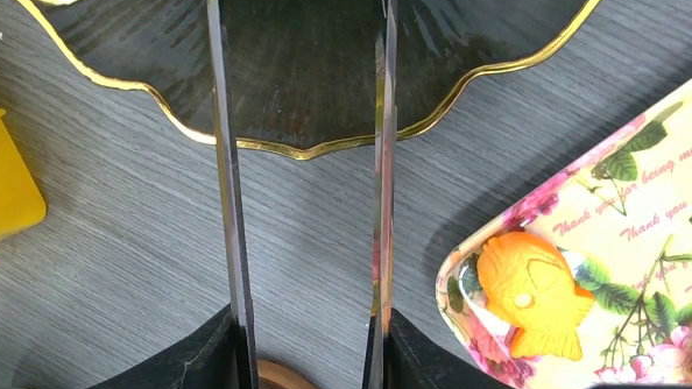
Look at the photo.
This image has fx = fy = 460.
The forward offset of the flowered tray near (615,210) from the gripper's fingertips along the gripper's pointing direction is 52 millimeters.
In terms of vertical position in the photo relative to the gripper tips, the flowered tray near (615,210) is further up.
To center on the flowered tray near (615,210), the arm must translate right.
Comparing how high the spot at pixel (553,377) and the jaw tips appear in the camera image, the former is lower.
